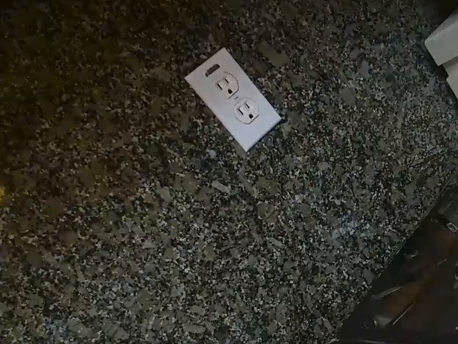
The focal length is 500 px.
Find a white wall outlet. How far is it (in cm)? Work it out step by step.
Position in the image: (221, 82)
Opposite edges: (204, 62), (263, 134)
Size in the image = √((263 − 204)² + (134 − 62)²) = 93 px
Real size ≈ 11.1 cm
Depth = focal length × real size / size in the image = 500 × 11.1 / 93 = 59.7 cm
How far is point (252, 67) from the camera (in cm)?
61.7
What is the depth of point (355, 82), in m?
0.686
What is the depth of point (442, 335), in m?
0.448
